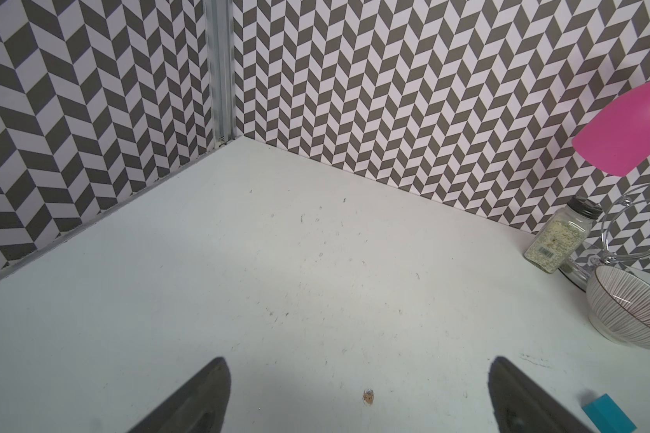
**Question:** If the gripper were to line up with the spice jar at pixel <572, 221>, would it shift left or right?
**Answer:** Pretty sure it's right.

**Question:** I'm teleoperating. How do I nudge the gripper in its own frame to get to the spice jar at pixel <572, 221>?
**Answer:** Go 32.6 cm to the right, 8.4 cm down and 28.4 cm forward.

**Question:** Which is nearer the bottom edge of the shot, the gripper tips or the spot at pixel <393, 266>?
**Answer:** The gripper tips are nearer the bottom of the shot than the spot at pixel <393, 266>.

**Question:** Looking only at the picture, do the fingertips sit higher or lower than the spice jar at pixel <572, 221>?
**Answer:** The fingertips are lower in the picture.

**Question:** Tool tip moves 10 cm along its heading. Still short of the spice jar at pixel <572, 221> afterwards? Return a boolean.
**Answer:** True

